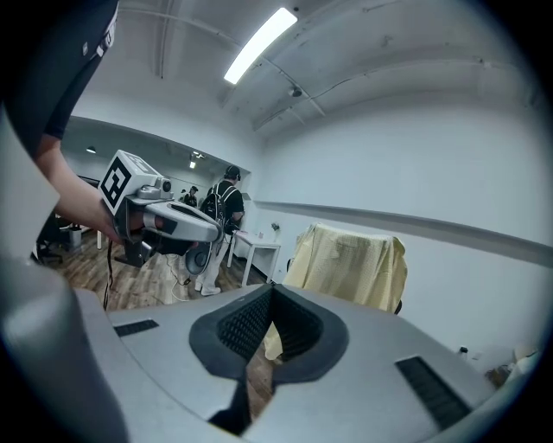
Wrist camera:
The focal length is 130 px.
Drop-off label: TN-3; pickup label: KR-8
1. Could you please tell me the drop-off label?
TN-3
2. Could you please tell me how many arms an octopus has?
An octopus has eight arms.
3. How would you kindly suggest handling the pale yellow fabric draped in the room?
Grip an edge and lift gently
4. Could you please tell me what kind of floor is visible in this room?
Wood-look planks
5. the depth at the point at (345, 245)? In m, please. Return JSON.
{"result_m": 0.36}
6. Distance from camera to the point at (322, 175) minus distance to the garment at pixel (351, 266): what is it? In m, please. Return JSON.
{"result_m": 1.33}
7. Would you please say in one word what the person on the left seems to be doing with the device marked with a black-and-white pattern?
Holding
